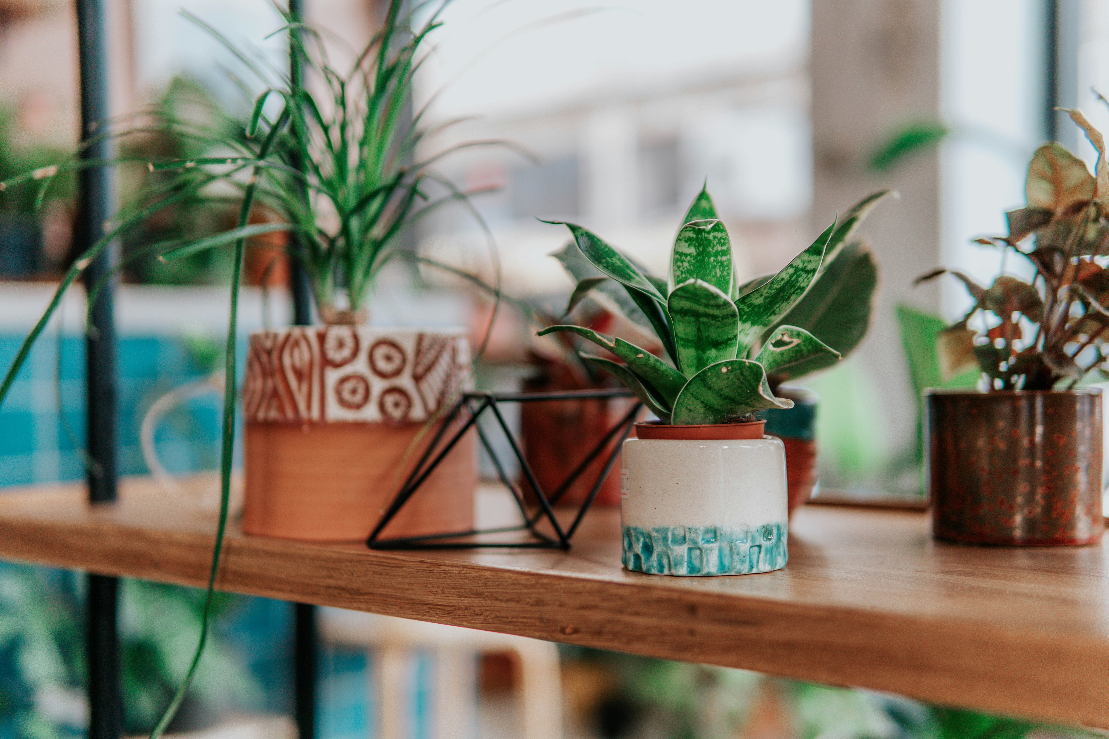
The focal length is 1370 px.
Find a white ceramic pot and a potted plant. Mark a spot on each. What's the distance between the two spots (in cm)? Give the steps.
White ceramic pot: pixel (704, 500), depth ≈ 66.8 cm
Potted plant: pixel (703, 400), depth ≈ 67.6 cm
Difference across the image ≈ 4.8 cm
Depth difference = 67.6 - 66.8 = 0.8 cm
Straight-line distance = sqrt(difference across the image^2 + depth difference^2) = sqrt(4.8^2 + 0.8^2) = 4.9 cm
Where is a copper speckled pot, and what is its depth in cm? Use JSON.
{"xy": [1016, 465], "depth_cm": 76.2}
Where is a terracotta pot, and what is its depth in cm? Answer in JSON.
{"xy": [352, 432], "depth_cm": 78.7}
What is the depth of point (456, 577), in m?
0.695
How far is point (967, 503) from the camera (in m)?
0.774
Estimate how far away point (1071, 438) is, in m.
0.760
